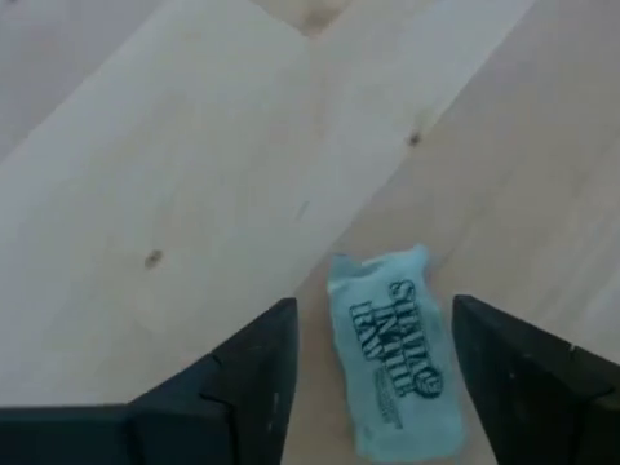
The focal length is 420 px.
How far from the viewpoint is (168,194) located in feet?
0.420

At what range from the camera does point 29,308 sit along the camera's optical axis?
123 millimetres

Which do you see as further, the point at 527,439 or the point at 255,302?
the point at 255,302

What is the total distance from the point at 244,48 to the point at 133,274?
0.079m

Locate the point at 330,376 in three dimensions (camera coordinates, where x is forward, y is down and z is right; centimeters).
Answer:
(11.6, 4.0, 0.6)

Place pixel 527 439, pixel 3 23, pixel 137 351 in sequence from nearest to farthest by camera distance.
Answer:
pixel 527 439 < pixel 137 351 < pixel 3 23

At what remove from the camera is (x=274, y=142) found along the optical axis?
0.427 feet

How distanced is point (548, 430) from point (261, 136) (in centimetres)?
10.5

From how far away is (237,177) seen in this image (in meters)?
0.128

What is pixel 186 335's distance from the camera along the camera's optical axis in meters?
0.120

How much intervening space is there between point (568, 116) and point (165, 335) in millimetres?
140

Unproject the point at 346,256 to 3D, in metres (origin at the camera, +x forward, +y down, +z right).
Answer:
(0.122, 0.007, 0.011)

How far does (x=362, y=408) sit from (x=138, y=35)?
5.28 inches

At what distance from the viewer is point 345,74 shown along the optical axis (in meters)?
0.134

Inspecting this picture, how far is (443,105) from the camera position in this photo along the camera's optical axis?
131 mm

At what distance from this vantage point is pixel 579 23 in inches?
5.33
